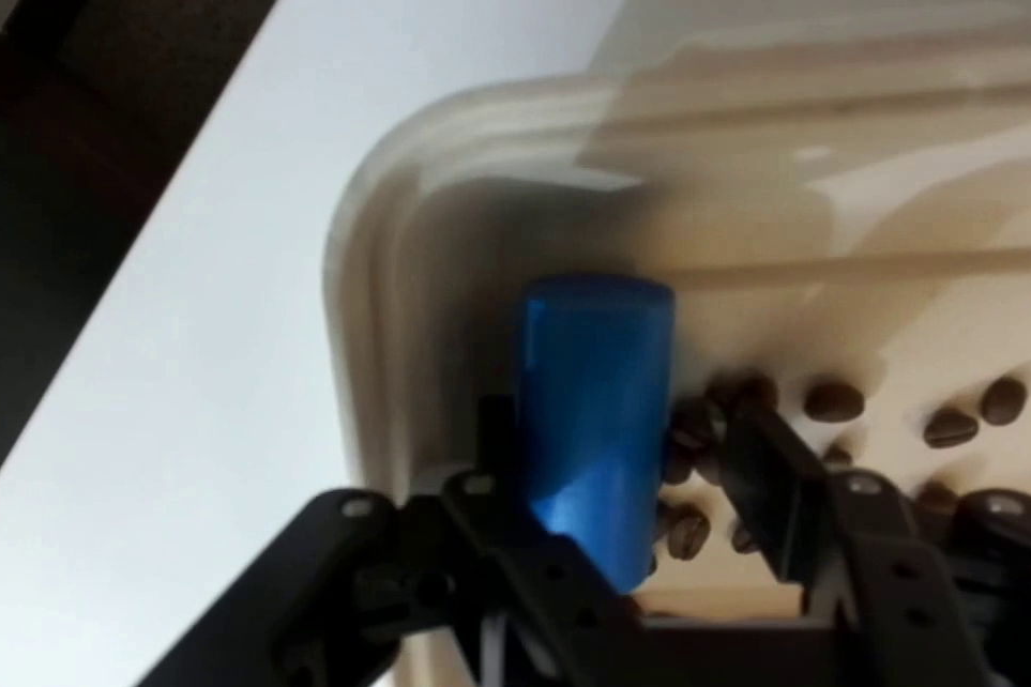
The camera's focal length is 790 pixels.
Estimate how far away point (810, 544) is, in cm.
13.0
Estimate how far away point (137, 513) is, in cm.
19.1
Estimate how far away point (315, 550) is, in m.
0.106
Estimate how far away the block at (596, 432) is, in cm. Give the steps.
Physical span ~ 2.8 cm
Edges: (519, 428), (664, 437)
Span in pixels = sqrt((664 - 519)**2 + (437 - 428)**2) = 145 px
Distance = focal length * physical span / span in pixels = 790 * 2.8 / 145 = 15.3 cm
